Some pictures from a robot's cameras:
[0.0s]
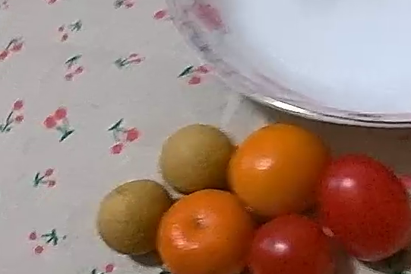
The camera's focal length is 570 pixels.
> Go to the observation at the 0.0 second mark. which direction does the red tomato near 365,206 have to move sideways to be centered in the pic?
Left.
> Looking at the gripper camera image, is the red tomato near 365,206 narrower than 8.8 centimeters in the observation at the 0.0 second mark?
Yes.
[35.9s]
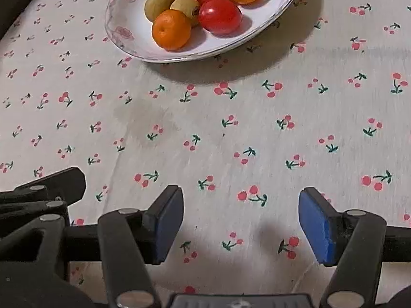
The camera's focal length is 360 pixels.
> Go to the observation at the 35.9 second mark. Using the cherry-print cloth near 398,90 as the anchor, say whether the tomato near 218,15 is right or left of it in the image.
Left.
